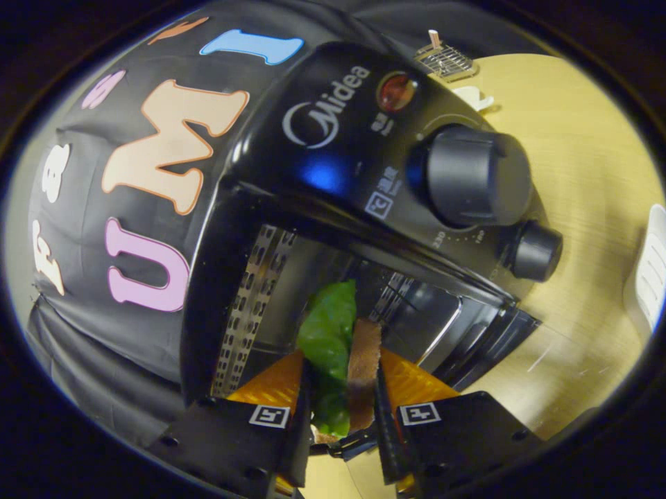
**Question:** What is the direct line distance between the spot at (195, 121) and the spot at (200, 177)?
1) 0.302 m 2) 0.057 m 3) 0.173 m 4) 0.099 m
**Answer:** 3) 0.173 m

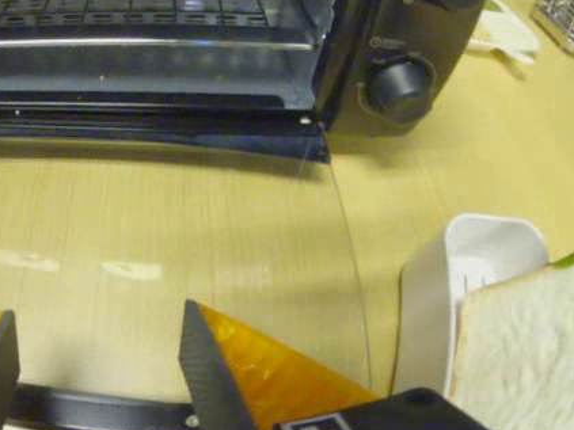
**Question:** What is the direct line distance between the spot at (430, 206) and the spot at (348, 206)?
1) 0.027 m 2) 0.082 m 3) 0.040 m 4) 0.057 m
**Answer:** 4) 0.057 m

